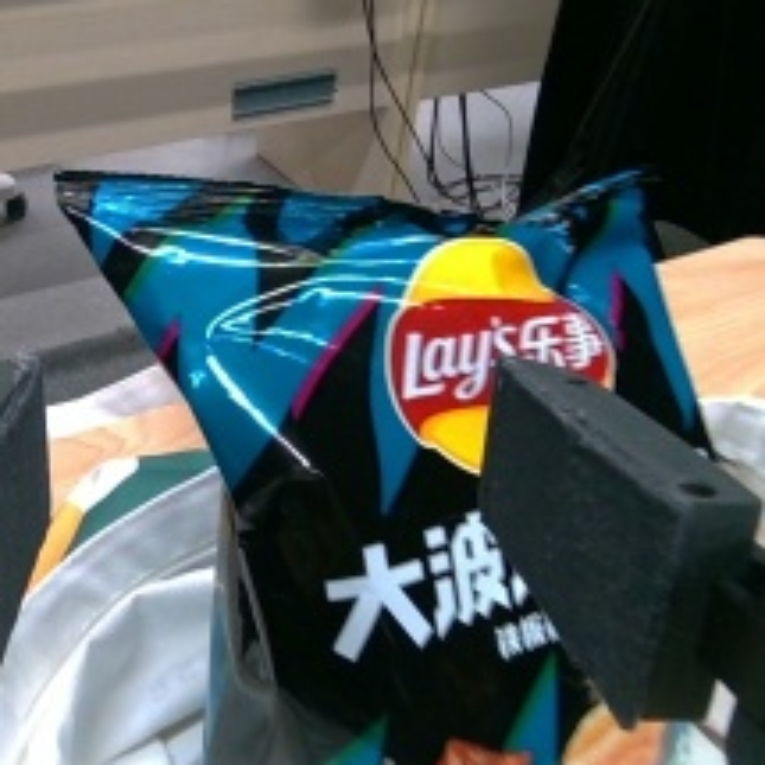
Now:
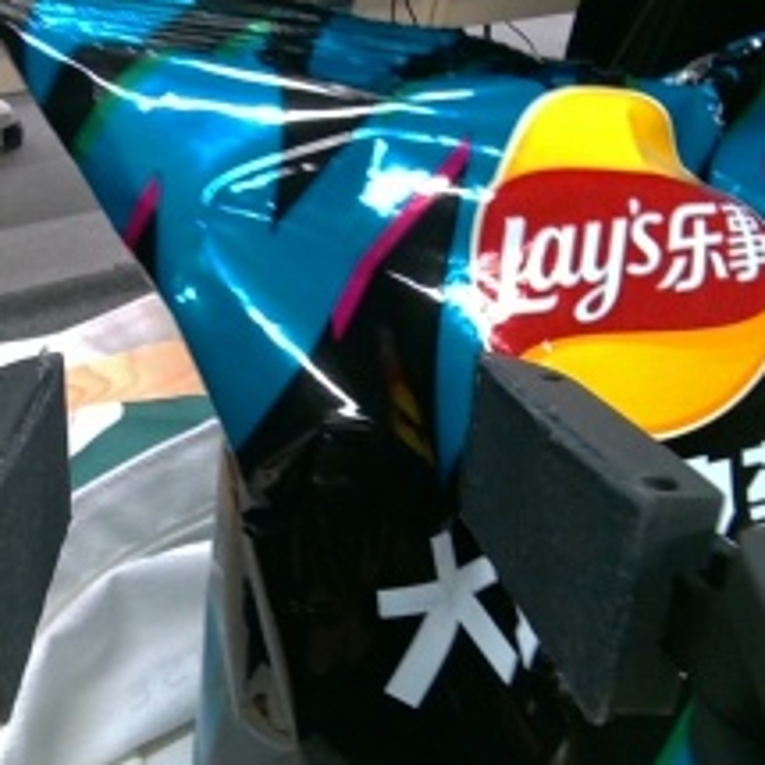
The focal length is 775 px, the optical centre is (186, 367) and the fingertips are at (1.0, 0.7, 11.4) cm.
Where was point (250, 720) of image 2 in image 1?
[246, 682]
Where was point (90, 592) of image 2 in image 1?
[118, 608]
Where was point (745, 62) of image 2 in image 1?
[593, 203]
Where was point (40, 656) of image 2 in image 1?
[80, 659]
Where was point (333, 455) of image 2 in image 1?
[294, 494]
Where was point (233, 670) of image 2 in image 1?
[233, 651]
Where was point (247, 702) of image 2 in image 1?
[243, 670]
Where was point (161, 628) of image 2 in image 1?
[176, 637]
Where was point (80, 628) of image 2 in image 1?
[111, 637]
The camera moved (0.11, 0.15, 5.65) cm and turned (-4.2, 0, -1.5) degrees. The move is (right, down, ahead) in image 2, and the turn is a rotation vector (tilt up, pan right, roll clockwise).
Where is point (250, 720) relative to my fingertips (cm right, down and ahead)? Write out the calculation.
In image 1: (246, 682)
Lens distortion: small
With the camera's turn undone = (246, 682) rotated by (4.2, 0, 1.5) degrees = (237, 619)
Parallax in y = 619 - 720 = -101 px
Pixels from centre = 619 - 367 = 252 px
Depth = (focal length * move down - pixels from centre * move ahead) / parallax = (775 * 0.15 - 252 * 5.65) / (-101) = (116.25 - 1423.8) / (-101) = -1307.55 / (-101) = 12.9 cm
Right of the camera = (x - centre x) * depth / focal length = (250 - 186) * 12.9 / 775 = 1.1 cm
Down from the camera = (y - centre y) * depth / focal length = (720 - 367) * 12.9 / 775 = 5.9 cm
From the fingertips = (right, down, depth) - fingertips = (1.1, 5.9, 12.9) - (1.0, 0.7, 11.4) = (0.1, 5.2, 1.5) cm
If I closed now, would that point be between the fingertips? no
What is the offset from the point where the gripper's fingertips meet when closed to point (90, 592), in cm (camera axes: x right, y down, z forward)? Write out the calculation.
In image 1: (118, 608)
Lens distortion: small
With the camera's turn undone = (118, 608) rotated by (4.2, 0, 1.5) degrees = (114, 545)
Parallax in y = 545 - 592 = -47 px
Pixels from centre = 545 - 367 = 178 px
Depth = (focal length * move down - pixels from centre * move ahead) / parallax = (775 * 0.15 - 178 * 5.65) / (-47) = (116.25 - 1005.7) / (-47) = -889.45 / (-47) = 18.9 cm
Right of the camera = (x - centre x) * depth / focal length = (90 - 186) * 18.9 / 775 = -2.3 cm
Down from the camera = (y - centre y) * depth / focal length = (592 - 367) * 18.9 / 775 = 5.5 cm
From the fingertips = (right, down, depth) - fingertips = (-2.3, 5.5, 18.9) - (1.0, 0.7, 11.4) = (-3.3, 4.8, 7.5) cm
If I closed now, would that point be between the fingertips? no
